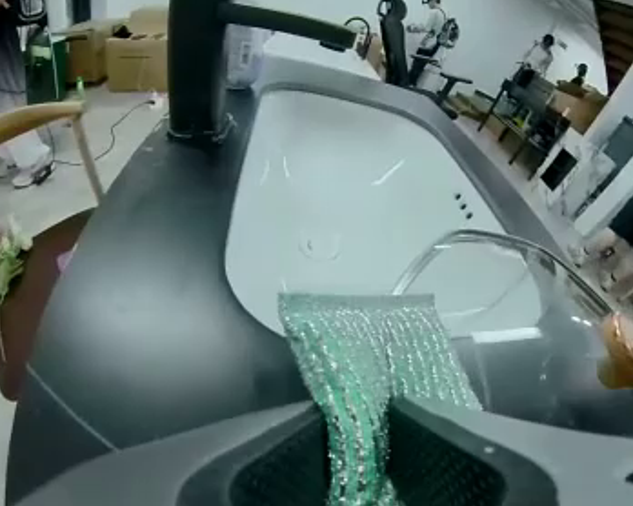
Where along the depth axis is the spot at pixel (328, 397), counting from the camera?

8.3 cm

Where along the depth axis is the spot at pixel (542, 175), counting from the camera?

236.4 cm

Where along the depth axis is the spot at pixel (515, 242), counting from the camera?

23.5 cm

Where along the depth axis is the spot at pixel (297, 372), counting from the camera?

13.7 cm

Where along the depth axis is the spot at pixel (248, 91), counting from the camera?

36.8 cm

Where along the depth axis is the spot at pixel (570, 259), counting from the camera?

174.6 cm

